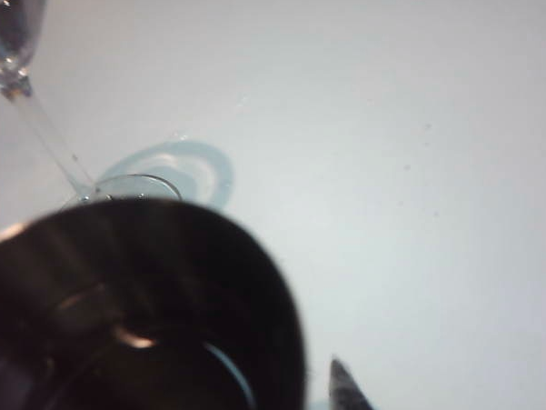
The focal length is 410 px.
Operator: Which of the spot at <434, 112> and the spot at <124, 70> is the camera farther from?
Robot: spot at <124, 70>
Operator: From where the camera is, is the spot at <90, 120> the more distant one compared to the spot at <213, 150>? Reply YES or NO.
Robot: YES.
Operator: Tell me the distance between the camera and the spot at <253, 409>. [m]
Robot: 0.153
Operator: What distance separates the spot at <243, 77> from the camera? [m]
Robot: 0.293
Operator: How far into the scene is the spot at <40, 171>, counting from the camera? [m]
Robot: 0.257
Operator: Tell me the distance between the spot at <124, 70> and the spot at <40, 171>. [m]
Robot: 0.110
